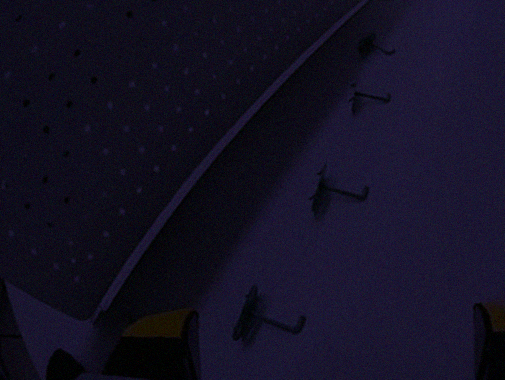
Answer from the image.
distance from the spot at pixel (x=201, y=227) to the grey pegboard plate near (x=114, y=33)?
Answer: 7.3 inches
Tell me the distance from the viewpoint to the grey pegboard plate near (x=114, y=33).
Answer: 7.8 inches
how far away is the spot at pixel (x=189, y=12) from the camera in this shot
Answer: 9.5 inches
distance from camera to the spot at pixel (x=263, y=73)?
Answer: 13.7 inches
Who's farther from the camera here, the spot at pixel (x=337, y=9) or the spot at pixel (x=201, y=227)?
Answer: the spot at pixel (x=337, y=9)
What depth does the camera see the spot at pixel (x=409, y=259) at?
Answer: 7.8 inches
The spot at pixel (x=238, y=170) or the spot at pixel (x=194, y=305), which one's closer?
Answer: the spot at pixel (x=194, y=305)
